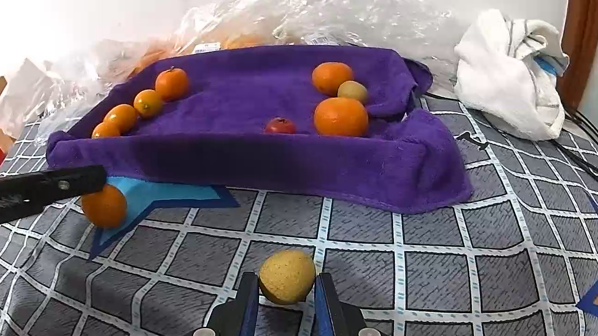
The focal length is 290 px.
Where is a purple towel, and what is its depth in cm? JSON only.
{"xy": [207, 136], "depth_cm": 17.5}
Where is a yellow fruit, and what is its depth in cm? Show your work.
Pixel: (287, 274)
Edges: (283, 250), (291, 303)
Size in the image = √((291 − 283)² + (303 − 250)²) = 54 px
Actual size ≈ 2.2 cm
Distance from the camera = focal length × actual size / size in the image = 290 × 2.2 / 54 = 11.8 cm
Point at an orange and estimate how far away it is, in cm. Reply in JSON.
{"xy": [336, 115], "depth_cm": 19.3}
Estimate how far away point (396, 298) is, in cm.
12.6
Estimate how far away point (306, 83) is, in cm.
28.9
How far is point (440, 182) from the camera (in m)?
0.154
